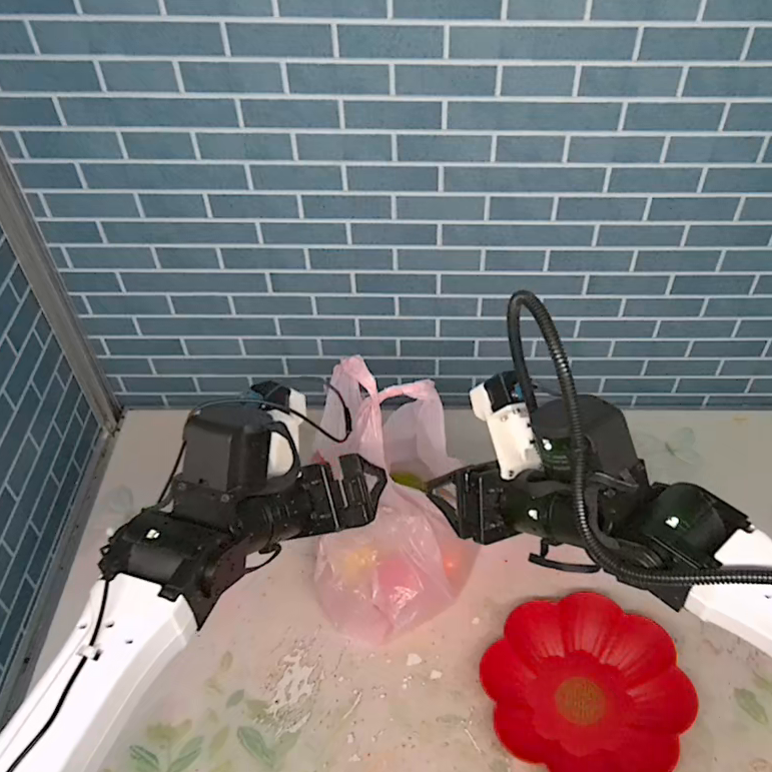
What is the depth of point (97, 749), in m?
0.455
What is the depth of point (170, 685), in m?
0.918
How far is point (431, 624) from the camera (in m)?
0.986
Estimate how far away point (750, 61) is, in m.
0.852
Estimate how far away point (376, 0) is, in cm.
79.7
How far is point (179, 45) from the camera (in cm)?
83.5
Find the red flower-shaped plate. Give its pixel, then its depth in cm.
(593, 693), 92.3 cm
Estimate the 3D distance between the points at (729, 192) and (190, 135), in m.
0.696
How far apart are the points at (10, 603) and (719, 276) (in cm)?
109.2
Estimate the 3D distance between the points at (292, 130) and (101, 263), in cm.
35.4
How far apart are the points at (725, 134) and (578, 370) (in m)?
0.406
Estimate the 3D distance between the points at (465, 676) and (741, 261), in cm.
70.0
